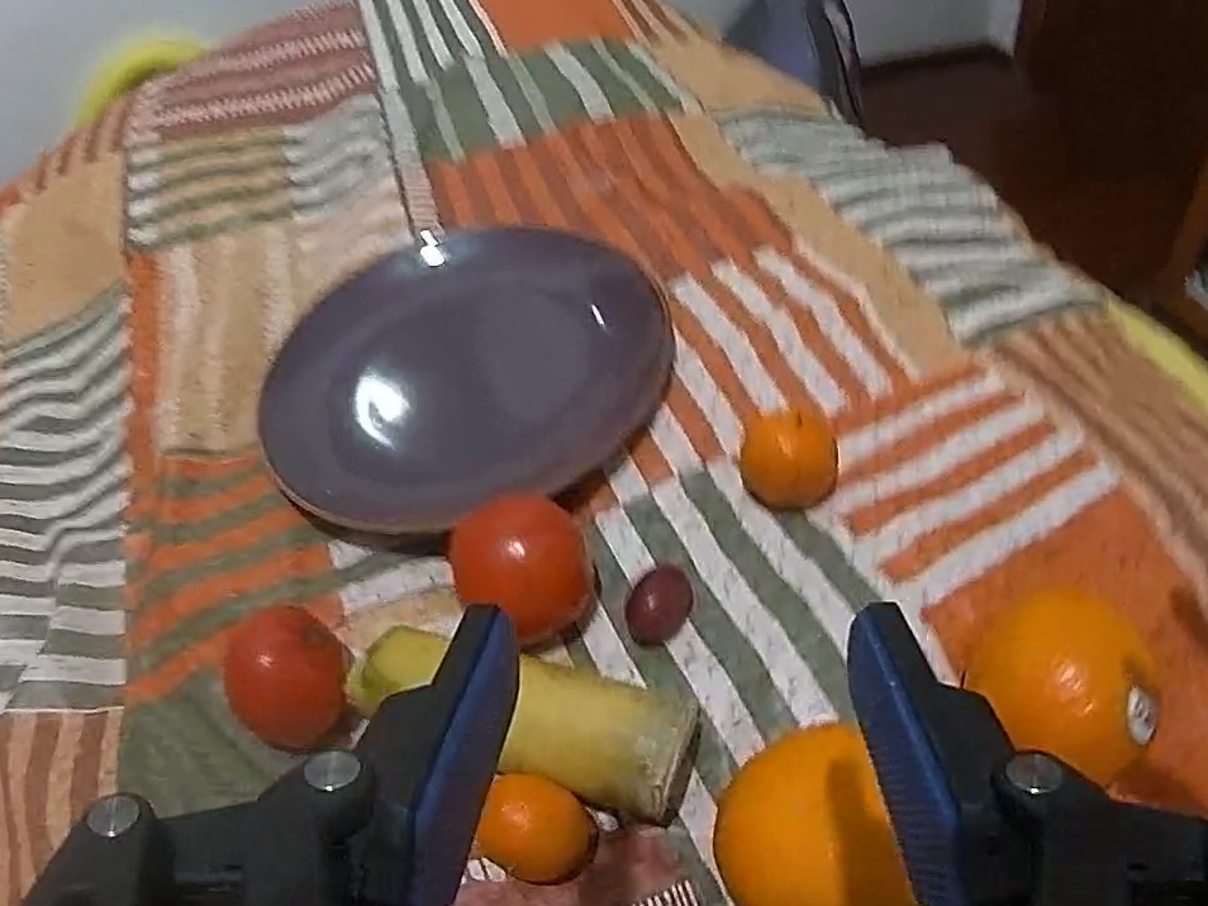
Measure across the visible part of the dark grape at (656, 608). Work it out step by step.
True size ≈ 3.0 cm
Edge pixels: (638, 645), (678, 566)
Apparent size = √((678 − 638)² + (645 − 566)²) = 89 px
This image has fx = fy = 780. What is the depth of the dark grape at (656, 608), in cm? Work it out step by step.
Distance = focal length × true size ÷ apparent size = 780 × 3.0 ÷ 89 = 26.3 cm
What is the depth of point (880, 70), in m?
1.87
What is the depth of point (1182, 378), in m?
0.37
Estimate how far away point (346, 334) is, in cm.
36.0
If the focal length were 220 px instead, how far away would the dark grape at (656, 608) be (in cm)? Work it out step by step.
Distance = focal length × true size ÷ apparent size = 220 × 3.0 ÷ 89 = 7.4 cm
